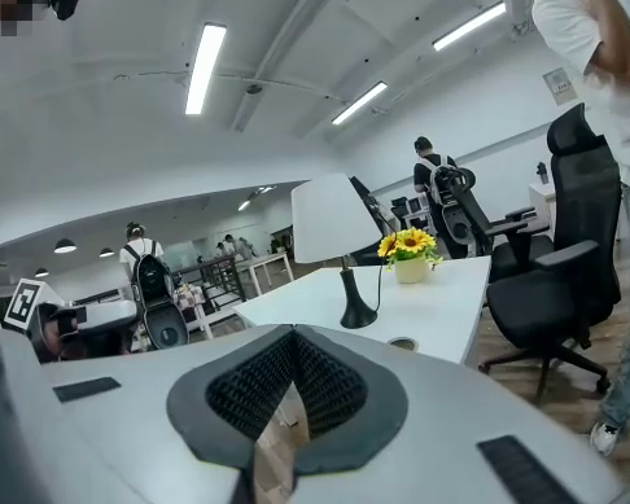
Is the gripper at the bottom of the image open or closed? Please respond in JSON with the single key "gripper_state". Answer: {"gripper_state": "open"}
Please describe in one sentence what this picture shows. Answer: The picture shows a wide-angle view over a gripper in a bright office, with a lamp and a pot of yellow flowers on a white table, black office chairs, and several people in the background.
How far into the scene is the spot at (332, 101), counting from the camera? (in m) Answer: 3.29 meters.
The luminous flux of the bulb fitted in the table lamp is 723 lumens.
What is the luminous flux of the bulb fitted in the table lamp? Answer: The luminous flux of the bulb is 723 lumens.
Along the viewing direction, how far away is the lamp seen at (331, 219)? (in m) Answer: 0.41 meters.
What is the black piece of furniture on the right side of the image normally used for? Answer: It is an office chair, which is normally used for sitting at a desk.
